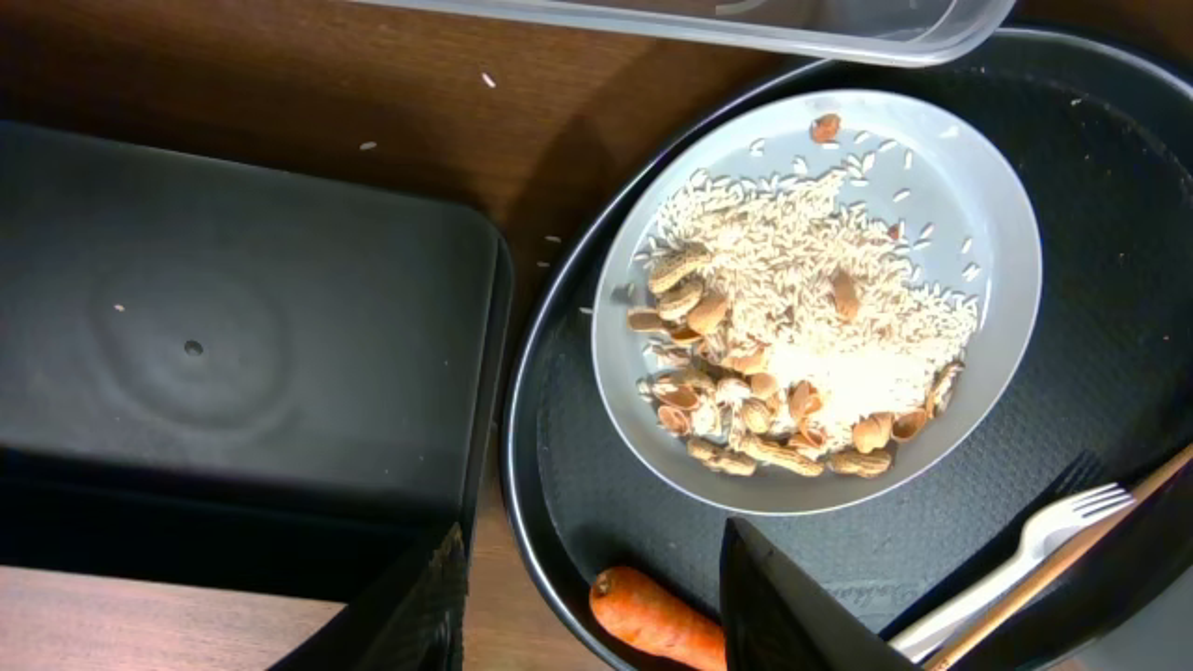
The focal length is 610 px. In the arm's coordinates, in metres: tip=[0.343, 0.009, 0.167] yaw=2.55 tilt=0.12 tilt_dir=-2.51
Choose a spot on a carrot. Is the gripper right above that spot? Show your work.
Carrot: at (644, 616)
Spot straight below the gripper: (581, 284)
Error right in the picture: about 0.030 m
Error up in the picture: about -0.167 m
Picture right, in the arm's axes = (cos(yaw), sin(yaw)) = (cos(2.55), sin(2.55)) = (-0.830, 0.558)
Picture up, in the arm's axes = (-sin(yaw), cos(yaw)) = (-0.558, -0.830)
Move = error right * picture right + error up * picture up = 0.030 * (-0.830, 0.558) + (-0.167) * (-0.558, -0.830) = (0.068, 0.155) m
Target = tip + move = (0.343, 0.009) + (0.068, 0.155) = (0.411, 0.164) m
Length of the move = sqrt(0.068^2 + 0.155^2) = 0.169 m
Lined up (within 0.02 m)? 0.169 >= 0.02, so no
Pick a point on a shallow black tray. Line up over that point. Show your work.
Shallow black tray: at (1078, 109)
Spot straight below the gripper: (581, 284)
Error right in the picture: about 0.200 m
Error up in the picture: about 0.070 m
Picture right, in the arm's axes = (cos(yaw), sin(yaw)) = (cos(2.55), sin(2.55)) = (-0.830, 0.558)
Picture up, in the arm's axes = (-sin(yaw), cos(yaw)) = (-0.558, -0.830)
Move = error right * picture right + error up * picture up = 0.200 * (-0.830, 0.558) + 0.070 * (-0.558, -0.830) = (-0.205, 0.054) m
Target = tip + move = (0.343, 0.009) + (-0.205, 0.054) = (0.138, 0.063) m
Length of the move = sqrt((-0.205)^2 + 0.054^2) = 0.212 m
Lined up before moving (within 0.02 m)? 0.212 >= 0.02, so no
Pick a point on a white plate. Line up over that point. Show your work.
White plate: at (966, 198)
Spot straight below the gripper: (581, 284)
Error right in the picture: about 0.157 m
Error up in the picture: about 0.034 m
Picture right, in the arm's axes = (cos(yaw), sin(yaw)) = (cos(2.55), sin(2.55)) = (-0.830, 0.558)
Picture up, in the arm's axes = (-sin(yaw), cos(yaw)) = (-0.558, -0.830)
Move = error right * picture right + error up * picture up = 0.157 * (-0.830, 0.558) + 0.034 * (-0.558, -0.830) = (-0.149, 0.059) m
Target = tip + move = (0.343, 0.009) + (-0.149, 0.059) = (0.194, 0.068) m
Length of the move = sqrt((-0.149)^2 + 0.059^2) = 0.160 m
Lined up before moving (within 0.02 m)? 0.160 >= 0.02, so no
